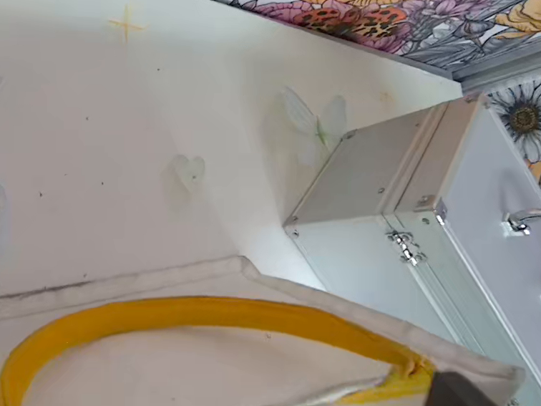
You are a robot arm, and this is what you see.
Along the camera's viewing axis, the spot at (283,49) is 54 cm out.
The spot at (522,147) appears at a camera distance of 81 cm.
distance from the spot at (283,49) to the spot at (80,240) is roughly 31 cm
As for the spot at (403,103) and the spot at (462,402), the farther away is the spot at (403,103).
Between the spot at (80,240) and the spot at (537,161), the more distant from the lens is the spot at (537,161).
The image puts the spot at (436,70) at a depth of 80 cm.
